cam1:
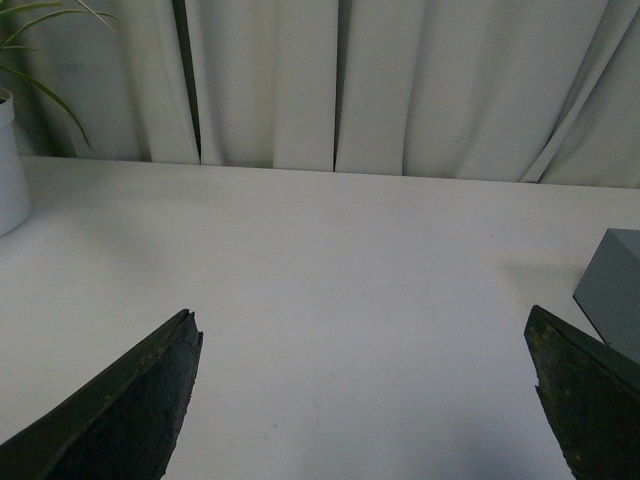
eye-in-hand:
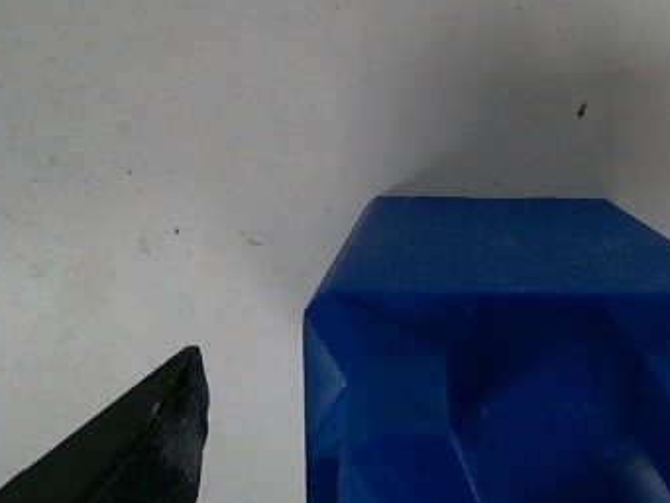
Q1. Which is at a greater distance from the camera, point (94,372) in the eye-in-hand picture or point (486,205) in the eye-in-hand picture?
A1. point (94,372) in the eye-in-hand picture

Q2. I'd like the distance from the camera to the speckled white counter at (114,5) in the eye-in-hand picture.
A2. 14.1 centimeters

